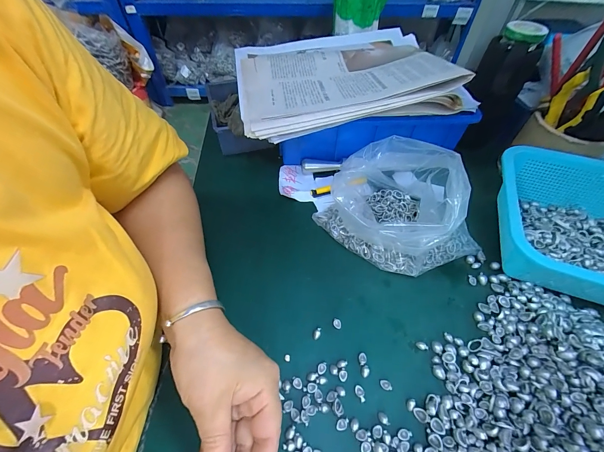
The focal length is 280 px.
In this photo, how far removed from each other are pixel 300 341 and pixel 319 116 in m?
0.254

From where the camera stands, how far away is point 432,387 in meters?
0.257

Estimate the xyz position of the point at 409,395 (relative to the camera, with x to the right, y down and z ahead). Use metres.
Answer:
(0.097, 0.155, 0.253)

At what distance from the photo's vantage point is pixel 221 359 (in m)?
0.196

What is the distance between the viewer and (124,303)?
18.2 cm

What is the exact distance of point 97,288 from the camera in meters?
0.168

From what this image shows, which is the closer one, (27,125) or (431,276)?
(27,125)

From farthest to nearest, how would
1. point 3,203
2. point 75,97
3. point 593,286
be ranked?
point 593,286 → point 75,97 → point 3,203

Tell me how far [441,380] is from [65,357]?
0.290m

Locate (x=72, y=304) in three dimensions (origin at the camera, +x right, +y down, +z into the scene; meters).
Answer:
(-0.128, 0.044, 0.155)

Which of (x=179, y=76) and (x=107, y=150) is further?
(x=179, y=76)

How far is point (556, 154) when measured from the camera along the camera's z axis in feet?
1.143

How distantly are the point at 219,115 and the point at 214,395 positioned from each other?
1.279ft

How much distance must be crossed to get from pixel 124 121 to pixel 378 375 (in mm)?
304

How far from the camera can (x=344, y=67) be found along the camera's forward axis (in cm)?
43.0

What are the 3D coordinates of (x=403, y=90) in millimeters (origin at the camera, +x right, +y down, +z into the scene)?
(122, -163, 336)

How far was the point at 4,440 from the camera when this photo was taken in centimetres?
13.0

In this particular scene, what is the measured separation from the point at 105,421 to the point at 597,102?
525 millimetres

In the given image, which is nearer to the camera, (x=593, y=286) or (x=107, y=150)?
(x=107, y=150)

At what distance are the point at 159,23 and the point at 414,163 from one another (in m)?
2.403

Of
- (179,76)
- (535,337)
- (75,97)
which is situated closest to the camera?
(75,97)

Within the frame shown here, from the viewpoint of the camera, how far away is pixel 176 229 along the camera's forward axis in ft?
0.859

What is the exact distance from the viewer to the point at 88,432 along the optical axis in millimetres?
157
